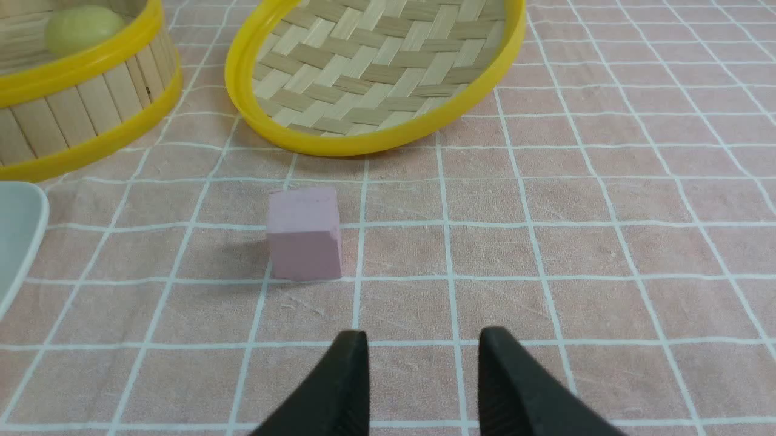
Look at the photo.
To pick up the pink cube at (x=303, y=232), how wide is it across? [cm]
Something like 3.5 cm.
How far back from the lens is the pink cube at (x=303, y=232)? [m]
Its depth is about 0.263 m.
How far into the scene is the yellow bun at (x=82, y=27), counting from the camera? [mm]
386 mm, roughly.
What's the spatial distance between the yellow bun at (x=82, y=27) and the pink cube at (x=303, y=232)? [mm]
About 258 mm, straight-line.
